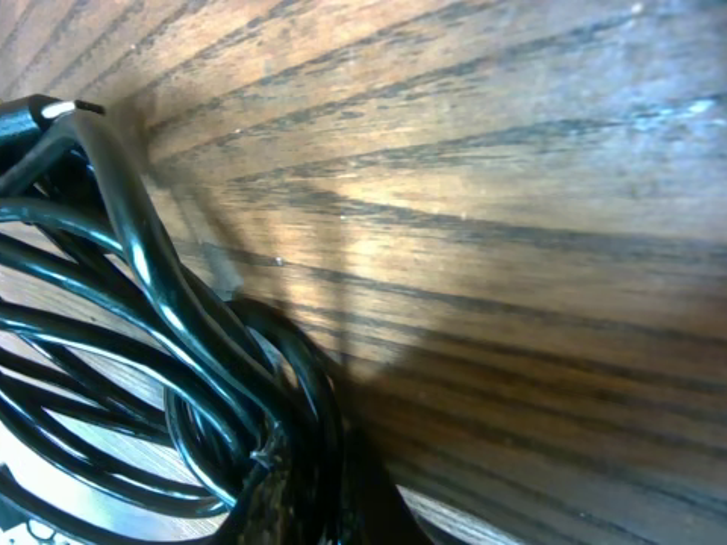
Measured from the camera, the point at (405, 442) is 8.7cm away.
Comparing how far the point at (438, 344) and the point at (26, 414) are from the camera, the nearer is the point at (438, 344).
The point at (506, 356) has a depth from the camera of 6.7cm.
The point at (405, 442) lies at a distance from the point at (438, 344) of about 2.4cm.
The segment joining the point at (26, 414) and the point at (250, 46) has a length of 10.3cm.
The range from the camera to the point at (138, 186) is 7.5cm.
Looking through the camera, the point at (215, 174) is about 8.9cm away.
